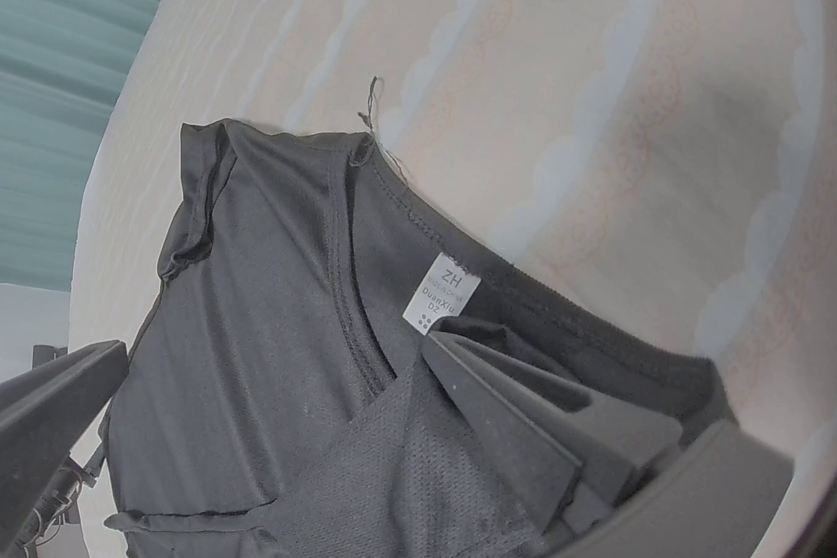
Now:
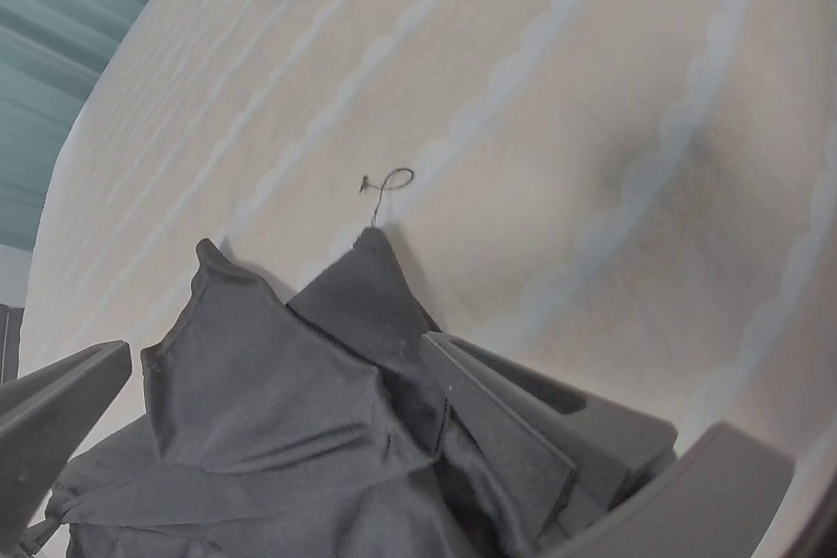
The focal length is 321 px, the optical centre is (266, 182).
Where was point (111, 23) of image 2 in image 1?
[116, 58]
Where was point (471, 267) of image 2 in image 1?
[476, 163]
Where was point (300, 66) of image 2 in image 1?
[290, 39]
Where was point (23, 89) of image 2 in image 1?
[42, 133]
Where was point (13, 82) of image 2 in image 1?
[32, 128]
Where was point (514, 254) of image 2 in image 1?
[514, 138]
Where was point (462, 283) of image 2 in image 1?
[470, 180]
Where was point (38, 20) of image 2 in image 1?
[47, 65]
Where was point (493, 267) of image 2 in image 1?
[497, 156]
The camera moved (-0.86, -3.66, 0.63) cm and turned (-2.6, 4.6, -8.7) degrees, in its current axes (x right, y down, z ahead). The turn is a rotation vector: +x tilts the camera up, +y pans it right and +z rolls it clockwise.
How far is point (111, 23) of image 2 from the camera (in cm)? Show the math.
In image 1: (116, 58)
Lens distortion: too large to triangulate
Estimated depth ≈ 123.7 cm
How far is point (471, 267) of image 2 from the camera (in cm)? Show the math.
In image 1: (476, 163)
Lens distortion: too large to triangulate
Estimated depth ≈ 11.9 cm
